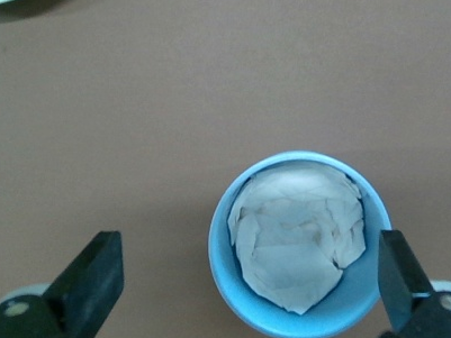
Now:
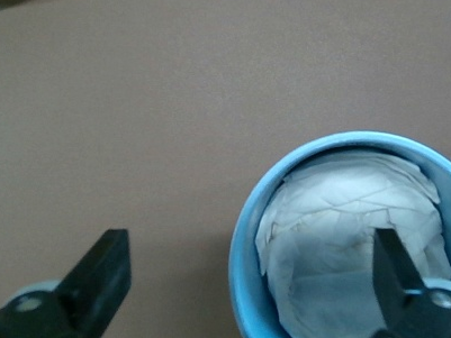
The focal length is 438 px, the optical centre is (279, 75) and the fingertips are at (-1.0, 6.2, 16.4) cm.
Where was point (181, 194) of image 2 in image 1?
[171, 178]
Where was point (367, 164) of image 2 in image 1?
[312, 168]
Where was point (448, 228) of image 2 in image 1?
[366, 215]
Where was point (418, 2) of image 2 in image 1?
[368, 31]
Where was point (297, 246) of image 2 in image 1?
[258, 224]
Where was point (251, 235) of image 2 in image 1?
[225, 217]
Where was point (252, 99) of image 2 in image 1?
[230, 104]
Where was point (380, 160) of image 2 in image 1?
[321, 166]
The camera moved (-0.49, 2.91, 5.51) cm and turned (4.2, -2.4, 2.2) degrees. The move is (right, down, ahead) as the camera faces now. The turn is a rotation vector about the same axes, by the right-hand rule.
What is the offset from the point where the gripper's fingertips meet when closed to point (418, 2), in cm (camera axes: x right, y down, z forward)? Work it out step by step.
In image 1: (368, 31)
Lens distortion: small
Without the rotation = (368, 31) rotated by (-4.2, 2.4, -2.2) degrees = (386, 59)
Disparity in y = 59 - 2 = 57 px
Pixels from centre = 59 - 75 = -16 px
Depth = (focal length * move down - pixels from centre * move ahead) / disparity = (438 * 2.91 - (-16) * 5.51) / 57 = (1274.58 - (-88.16)) / 57 = 1362.74 / 57 = 23.9 cm
Right of the camera = (x - centre x) * depth / focal length = (418 - 279) * 23.9 / 438 = 7.6 cm
Down from the camera = (y - centre y) * depth / focal length = (2 - 75) * 23.9 / 438 = -4.0 cm
From the fingertips = (right, down, depth) - fingertips = (7.6, -4.0, 23.9) - (-1.0, 6.2, 16.4) = (8.6, -10.2, 7.5) cm
Between the fingers? no
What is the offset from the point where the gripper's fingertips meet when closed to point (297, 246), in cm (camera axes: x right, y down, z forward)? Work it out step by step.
In image 1: (258, 224)
Lens distortion: small
Without the rotation = (258, 224) rotated by (-4.2, 2.4, -2.2) degrees = (283, 261)
Disparity in y = 261 - 246 = 15 px
Pixels from centre = 261 - 75 = 186 px
Depth = (focal length * move down - pixels from centre * move ahead) / disparity = (438 * 2.91 - 186 * 5.51) / 15 = (1274.58 - 1024.86) / 15 = 249.72 / 15 = 16.6 cm
Right of the camera = (x - centre x) * depth / focal length = (297 - 279) * 16.6 / 438 = 0.7 cm
Down from the camera = (y - centre y) * depth / focal length = (246 - 75) * 16.6 / 438 = 6.5 cm
From the fingertips = (right, down, depth) - fingertips = (0.7, 6.5, 16.6) - (-1.0, 6.2, 16.4) = (1.7, 0.3, 0.2) cm
Between the fingers? yes
